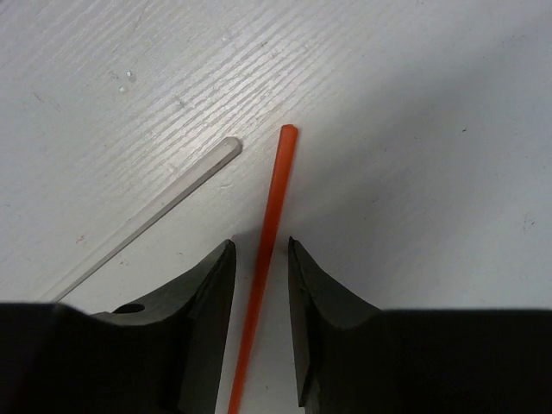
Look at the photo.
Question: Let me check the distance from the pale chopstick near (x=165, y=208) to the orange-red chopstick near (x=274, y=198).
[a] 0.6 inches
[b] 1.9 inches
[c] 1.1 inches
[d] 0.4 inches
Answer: b

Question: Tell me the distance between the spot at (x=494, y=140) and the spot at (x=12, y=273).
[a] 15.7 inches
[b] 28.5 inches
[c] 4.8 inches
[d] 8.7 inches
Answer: d

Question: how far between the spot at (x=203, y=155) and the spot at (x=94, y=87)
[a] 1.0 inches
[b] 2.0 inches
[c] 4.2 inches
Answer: b

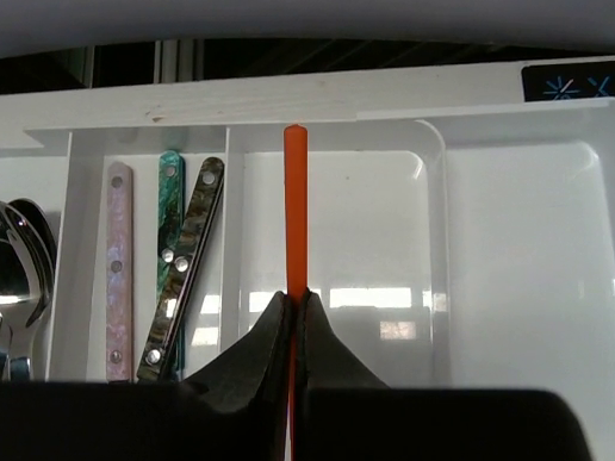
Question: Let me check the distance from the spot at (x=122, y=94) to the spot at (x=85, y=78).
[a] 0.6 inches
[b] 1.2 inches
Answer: b

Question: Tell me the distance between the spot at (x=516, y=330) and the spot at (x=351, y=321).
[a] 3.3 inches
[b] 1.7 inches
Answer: a

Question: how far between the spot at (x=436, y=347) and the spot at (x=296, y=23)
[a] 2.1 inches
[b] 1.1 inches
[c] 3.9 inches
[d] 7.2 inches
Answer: d

